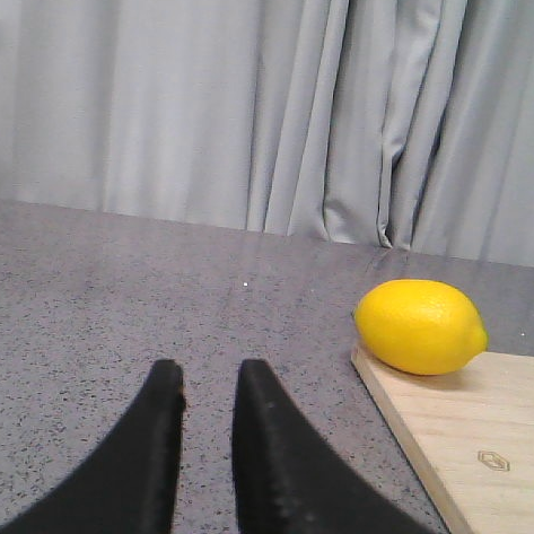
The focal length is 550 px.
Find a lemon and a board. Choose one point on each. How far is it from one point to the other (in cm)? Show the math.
Lemon: at (420, 325), depth ~ 37.7 cm
Board: at (483, 431), depth ~ 34.8 cm
Offset across the image ~ 6.7 cm
Depth offset = 37.7 - 34.8 = 2.9 cm
Total distance = sqrt(offset across the image**2 + depth offset**2) = sqrt(6.7**2 + 2.9**2) = 7.3 cm
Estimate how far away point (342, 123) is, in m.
0.74
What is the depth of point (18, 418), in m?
0.33
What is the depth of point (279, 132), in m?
0.74
